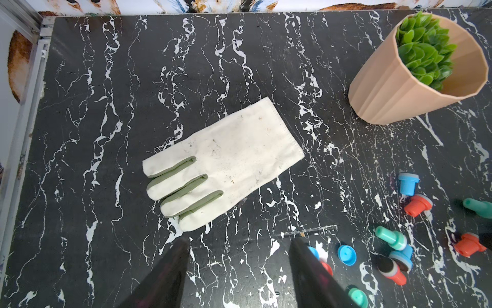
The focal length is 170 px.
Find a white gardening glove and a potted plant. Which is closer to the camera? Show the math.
White gardening glove: at (233, 156), depth ~ 29.7 cm
Potted plant: at (393, 92), depth ~ 25.4 cm
Comparison: 25.4 < 29.7
Answer: potted plant
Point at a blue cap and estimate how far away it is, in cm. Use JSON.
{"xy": [347, 256], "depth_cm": 27.3}
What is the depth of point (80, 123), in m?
0.302
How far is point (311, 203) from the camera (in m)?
0.295
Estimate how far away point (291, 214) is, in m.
0.287
